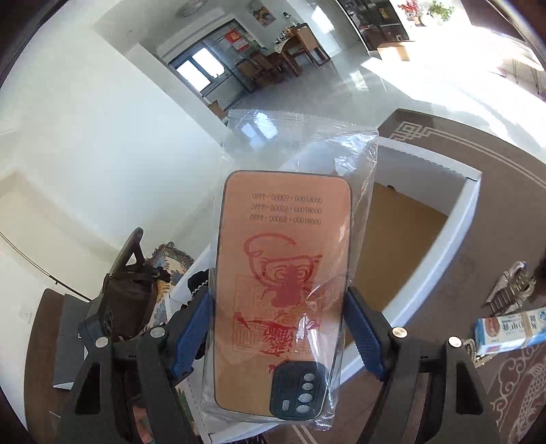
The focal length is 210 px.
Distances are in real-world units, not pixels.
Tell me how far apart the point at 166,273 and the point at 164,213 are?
1.23 meters

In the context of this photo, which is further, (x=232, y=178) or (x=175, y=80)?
(x=175, y=80)

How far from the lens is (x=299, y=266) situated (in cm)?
11.7

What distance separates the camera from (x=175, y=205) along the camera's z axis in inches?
73.77

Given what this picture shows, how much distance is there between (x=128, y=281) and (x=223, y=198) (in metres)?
1.00

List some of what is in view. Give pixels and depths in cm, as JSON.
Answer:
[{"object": "bagged phone case", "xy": [283, 290], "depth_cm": 11.5}]

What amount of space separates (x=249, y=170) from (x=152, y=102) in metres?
1.95

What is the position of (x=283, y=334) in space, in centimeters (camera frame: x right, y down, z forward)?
(0.3, 5.7, 11.1)

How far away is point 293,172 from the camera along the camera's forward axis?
0.404 ft

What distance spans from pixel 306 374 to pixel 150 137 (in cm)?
200.4

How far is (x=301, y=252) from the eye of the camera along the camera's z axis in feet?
0.39

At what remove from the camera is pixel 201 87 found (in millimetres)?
3953

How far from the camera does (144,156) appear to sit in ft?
4.97

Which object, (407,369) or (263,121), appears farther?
(263,121)

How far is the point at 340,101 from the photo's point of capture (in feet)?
5.94

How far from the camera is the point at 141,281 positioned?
0.86 m

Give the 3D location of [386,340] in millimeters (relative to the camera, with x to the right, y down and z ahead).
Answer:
(43, 42, 67)

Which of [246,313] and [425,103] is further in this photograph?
[425,103]
